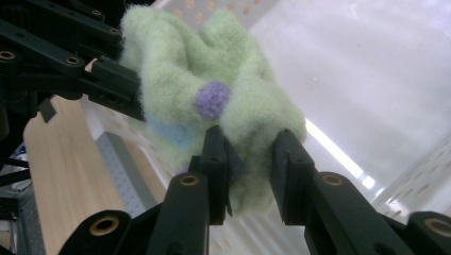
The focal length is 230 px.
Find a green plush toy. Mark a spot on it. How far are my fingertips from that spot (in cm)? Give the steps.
Where the fingertips would meet: pixel (243, 145), depth ≈ 11.2 cm
Green plush toy: pixel (209, 85), depth ≈ 9.1 cm
Ahead = object depth − fingertip depth = 9.1 − 11.2 = -2.1 cm
Right of the fingertips ≈ -1.5 cm
Down from the fingertips ≈ -2.5 cm
Straight-line distance = √(ahead² + right² + down²) = √((-2.1)² + (-1.5)² + (-2.5)²) = 3.6 cm
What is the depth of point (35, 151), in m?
0.308
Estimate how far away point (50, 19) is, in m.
0.127
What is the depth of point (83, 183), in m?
0.255
